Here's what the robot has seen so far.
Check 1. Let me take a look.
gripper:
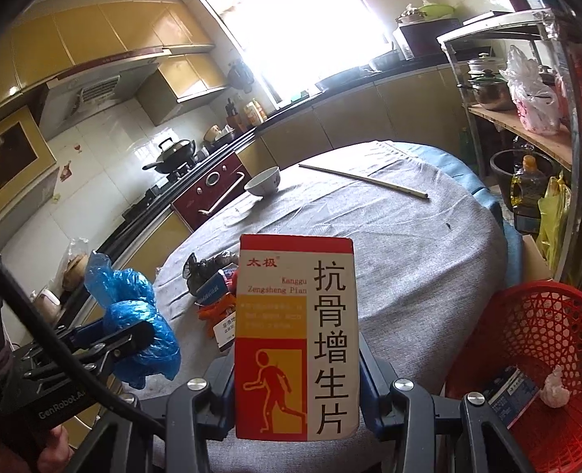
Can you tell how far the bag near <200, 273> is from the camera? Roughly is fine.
About 18 inches
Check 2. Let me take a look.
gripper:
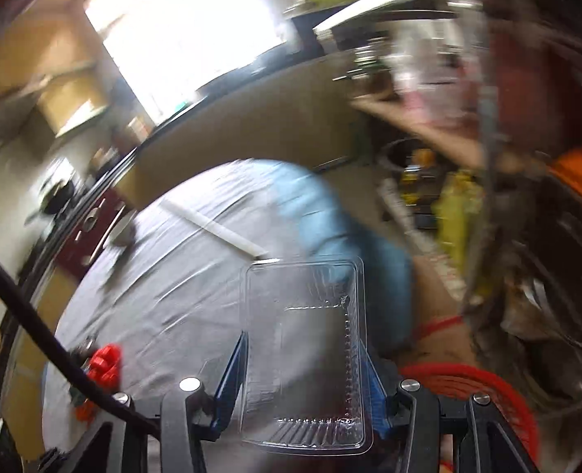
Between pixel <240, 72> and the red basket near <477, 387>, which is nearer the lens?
The red basket near <477, 387>
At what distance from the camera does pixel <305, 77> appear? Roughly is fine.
About 48 inches
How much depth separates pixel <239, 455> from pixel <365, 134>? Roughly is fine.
About 29 inches
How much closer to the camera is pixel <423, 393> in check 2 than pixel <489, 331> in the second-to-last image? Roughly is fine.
6 inches
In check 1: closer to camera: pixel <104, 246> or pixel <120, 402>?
Pixel <120, 402>
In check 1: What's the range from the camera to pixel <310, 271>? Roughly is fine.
About 4 inches
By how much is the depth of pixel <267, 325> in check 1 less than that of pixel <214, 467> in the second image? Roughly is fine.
2 inches
